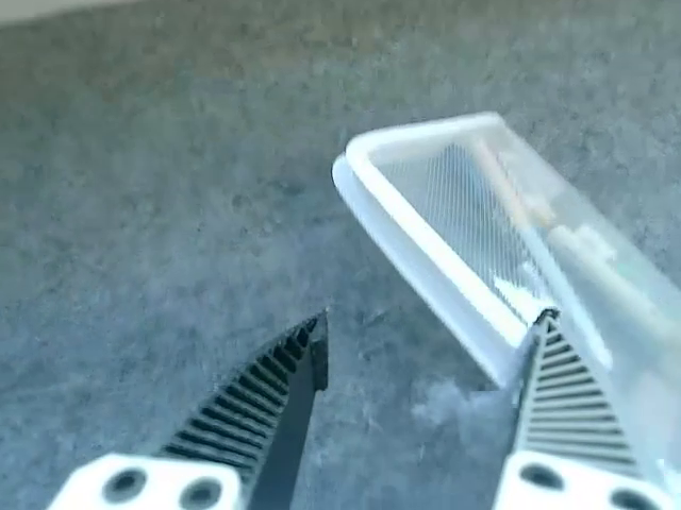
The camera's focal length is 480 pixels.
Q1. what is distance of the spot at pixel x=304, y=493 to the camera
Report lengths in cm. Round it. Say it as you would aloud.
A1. twenty-one centimetres

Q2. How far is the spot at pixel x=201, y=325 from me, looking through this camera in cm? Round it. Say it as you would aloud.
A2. twenty-five centimetres

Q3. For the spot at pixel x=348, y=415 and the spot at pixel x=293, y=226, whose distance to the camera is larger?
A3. the spot at pixel x=293, y=226

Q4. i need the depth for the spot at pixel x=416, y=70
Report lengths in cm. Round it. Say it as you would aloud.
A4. thirty-three centimetres

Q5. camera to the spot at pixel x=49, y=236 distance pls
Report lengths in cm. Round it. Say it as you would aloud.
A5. twenty-nine centimetres

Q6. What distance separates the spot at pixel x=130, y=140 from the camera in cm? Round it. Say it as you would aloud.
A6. thirty-two centimetres

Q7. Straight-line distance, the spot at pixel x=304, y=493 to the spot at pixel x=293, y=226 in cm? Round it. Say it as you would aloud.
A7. fourteen centimetres

